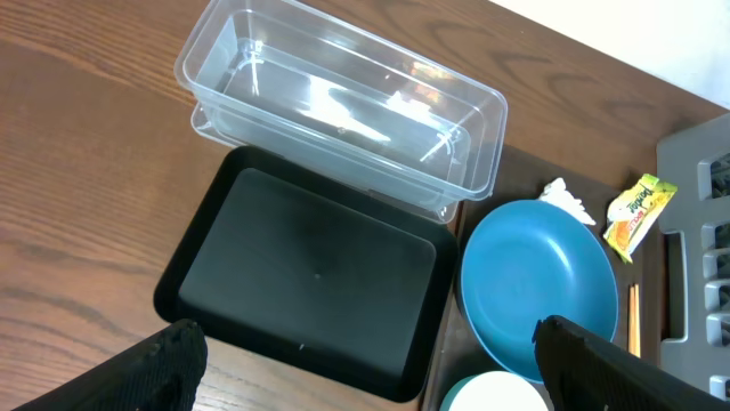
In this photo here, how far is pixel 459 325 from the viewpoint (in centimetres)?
42.3

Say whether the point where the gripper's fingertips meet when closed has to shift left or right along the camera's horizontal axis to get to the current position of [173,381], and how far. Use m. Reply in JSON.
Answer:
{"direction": "left", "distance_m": 0.042}

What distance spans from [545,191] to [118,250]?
49.1 cm

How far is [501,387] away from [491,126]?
0.922 feet

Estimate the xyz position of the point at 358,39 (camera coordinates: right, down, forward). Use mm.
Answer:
(-10, -177, 394)

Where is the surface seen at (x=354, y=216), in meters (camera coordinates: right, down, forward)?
(-0.016, 0.012, 0.432)

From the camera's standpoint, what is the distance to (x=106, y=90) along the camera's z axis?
15.98 inches

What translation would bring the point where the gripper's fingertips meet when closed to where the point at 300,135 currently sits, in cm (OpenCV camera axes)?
(-6.3, -10.1, 25.9)

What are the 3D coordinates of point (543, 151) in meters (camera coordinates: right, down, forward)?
(0.250, -0.077, 0.525)

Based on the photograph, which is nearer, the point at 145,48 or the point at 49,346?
the point at 49,346

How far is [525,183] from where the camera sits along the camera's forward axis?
0.500 m

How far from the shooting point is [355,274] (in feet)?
1.357

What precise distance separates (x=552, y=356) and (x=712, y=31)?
2.295ft

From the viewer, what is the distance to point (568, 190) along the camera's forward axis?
1.676 feet

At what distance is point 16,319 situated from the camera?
33.3 cm

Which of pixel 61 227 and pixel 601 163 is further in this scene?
pixel 601 163

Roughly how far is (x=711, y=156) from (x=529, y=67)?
27.1 cm

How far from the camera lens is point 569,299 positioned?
1.496 ft

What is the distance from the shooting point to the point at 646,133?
1.911ft

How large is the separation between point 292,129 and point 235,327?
8.05 inches

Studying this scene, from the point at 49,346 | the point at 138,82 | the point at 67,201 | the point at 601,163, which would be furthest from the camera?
the point at 601,163

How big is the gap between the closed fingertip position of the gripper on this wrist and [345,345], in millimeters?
317

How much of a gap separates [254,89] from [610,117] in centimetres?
53.2

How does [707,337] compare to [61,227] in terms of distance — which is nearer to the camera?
[61,227]

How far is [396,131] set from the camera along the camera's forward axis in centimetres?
47.5

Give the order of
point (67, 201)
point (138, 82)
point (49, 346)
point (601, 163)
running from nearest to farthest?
point (49, 346)
point (67, 201)
point (138, 82)
point (601, 163)

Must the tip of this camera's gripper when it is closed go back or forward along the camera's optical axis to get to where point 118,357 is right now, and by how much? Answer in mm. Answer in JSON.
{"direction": "back", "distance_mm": 25}
